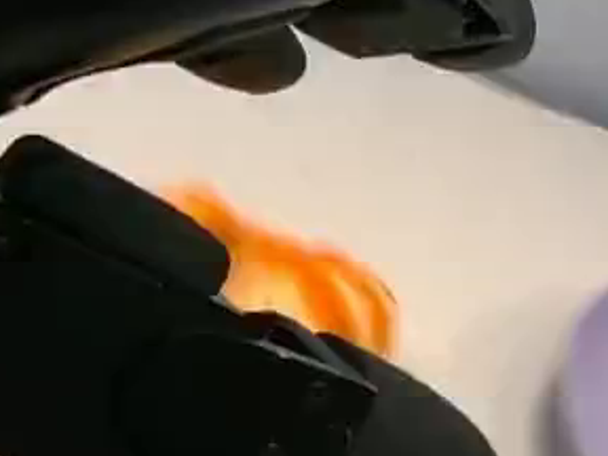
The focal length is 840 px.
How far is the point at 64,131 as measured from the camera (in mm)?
382

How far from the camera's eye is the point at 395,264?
0.348 meters

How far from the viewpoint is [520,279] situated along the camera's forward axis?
358mm

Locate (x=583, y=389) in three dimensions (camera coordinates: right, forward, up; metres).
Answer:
(0.097, 0.283, -0.056)

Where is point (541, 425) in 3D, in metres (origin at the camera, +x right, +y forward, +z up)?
(0.082, 0.284, -0.069)

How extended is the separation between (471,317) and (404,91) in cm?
18.8

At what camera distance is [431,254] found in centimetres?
36.0

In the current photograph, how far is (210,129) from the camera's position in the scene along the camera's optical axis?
40.7cm

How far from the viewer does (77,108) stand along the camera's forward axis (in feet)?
1.325

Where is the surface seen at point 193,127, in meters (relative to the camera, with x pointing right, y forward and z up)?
(-0.053, 0.407, 0.049)

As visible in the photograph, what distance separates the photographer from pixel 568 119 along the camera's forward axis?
0.501 meters

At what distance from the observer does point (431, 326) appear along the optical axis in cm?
32.0

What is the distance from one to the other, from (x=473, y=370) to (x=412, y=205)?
0.104 metres

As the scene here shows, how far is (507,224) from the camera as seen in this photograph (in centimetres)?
39.3
